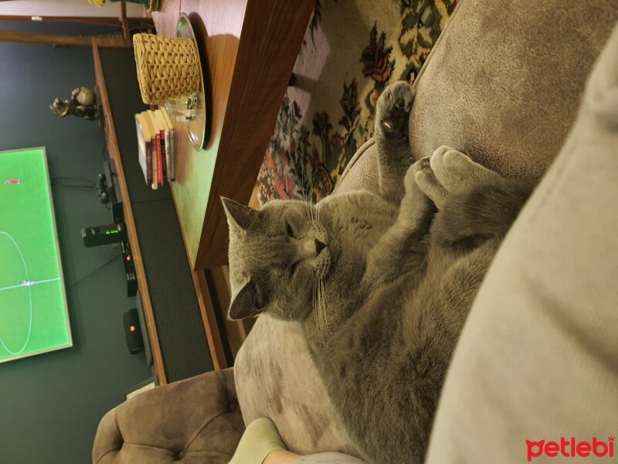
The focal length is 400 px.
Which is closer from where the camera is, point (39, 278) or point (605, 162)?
point (605, 162)

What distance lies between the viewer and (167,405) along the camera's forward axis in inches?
63.2

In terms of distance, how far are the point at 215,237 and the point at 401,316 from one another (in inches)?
52.0

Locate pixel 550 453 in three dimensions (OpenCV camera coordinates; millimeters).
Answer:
(169, 155, 282)

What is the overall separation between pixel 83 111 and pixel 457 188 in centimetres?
316

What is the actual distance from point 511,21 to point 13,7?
3.70 metres

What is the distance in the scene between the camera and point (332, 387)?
80 cm

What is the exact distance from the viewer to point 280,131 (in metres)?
2.12

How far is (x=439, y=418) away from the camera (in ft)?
1.17

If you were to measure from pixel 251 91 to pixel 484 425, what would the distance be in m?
1.18

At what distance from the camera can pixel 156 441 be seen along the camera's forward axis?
154cm

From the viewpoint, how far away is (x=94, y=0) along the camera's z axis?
2.00m

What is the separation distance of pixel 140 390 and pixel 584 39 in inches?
100

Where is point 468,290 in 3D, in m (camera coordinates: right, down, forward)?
(0.24, 0.09, 0.61)

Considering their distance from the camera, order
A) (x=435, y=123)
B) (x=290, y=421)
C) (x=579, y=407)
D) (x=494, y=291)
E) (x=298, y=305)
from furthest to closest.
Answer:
(x=290, y=421)
(x=298, y=305)
(x=435, y=123)
(x=494, y=291)
(x=579, y=407)

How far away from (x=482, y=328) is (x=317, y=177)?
5.09ft

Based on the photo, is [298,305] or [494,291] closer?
[494,291]

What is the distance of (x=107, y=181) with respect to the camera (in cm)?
301

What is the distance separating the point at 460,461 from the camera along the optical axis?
0.31 meters

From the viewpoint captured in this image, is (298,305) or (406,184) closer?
(406,184)

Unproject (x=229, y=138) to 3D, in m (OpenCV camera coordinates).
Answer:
(-0.27, -0.32, 1.40)

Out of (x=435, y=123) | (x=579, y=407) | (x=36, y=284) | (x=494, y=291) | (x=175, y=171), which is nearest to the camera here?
(x=579, y=407)

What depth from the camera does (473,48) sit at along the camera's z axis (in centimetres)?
63
